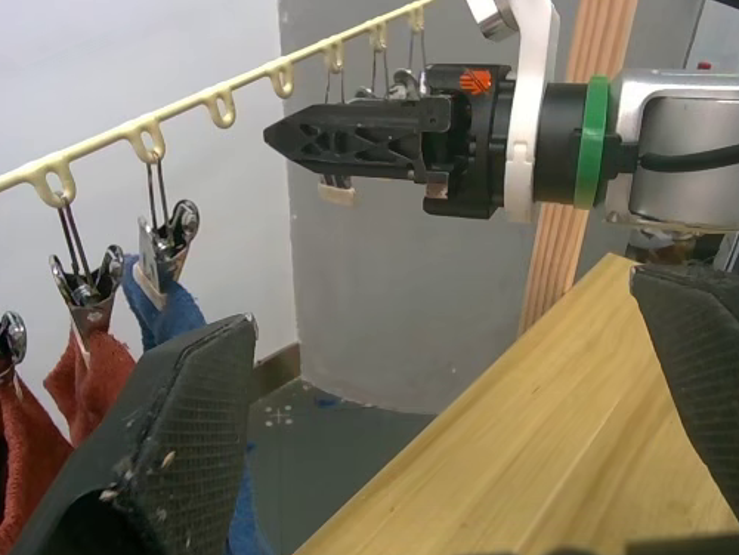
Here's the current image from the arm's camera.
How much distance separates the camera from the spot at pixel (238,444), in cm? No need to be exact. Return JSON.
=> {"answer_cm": 10}
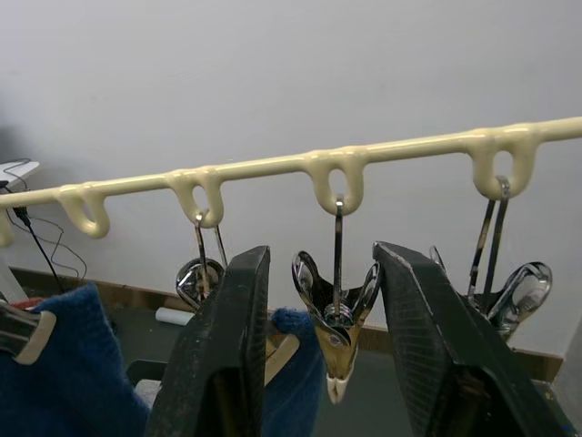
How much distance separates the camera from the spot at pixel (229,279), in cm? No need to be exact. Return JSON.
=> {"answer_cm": 8}
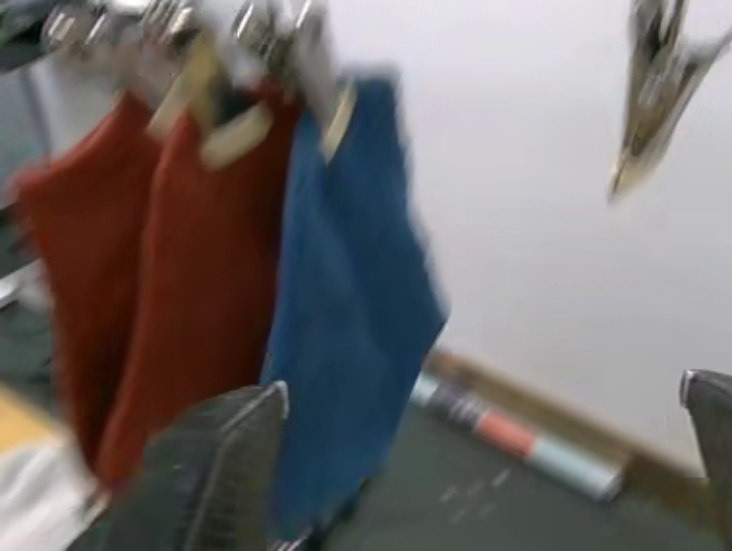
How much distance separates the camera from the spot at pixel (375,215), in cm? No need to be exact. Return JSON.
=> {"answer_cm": 26}
